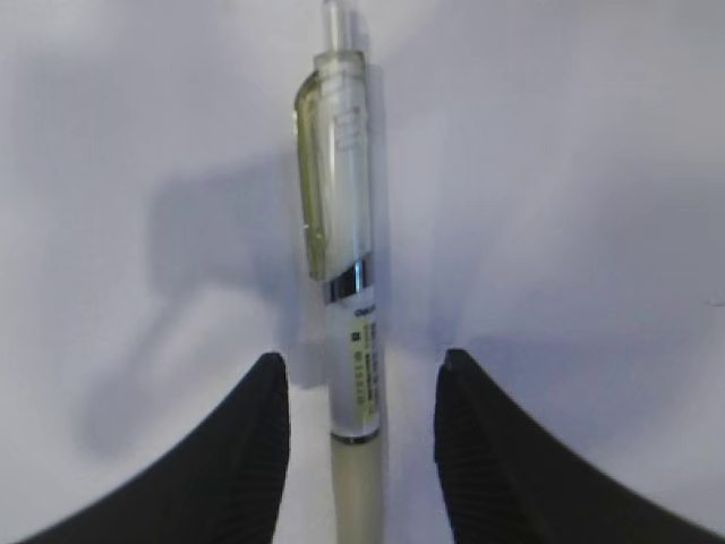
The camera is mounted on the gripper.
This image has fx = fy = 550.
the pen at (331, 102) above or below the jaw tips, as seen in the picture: above
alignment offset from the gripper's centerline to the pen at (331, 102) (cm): left 0.5 / up 5.3
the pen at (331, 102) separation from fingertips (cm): 5.8
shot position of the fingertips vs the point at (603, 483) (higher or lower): higher
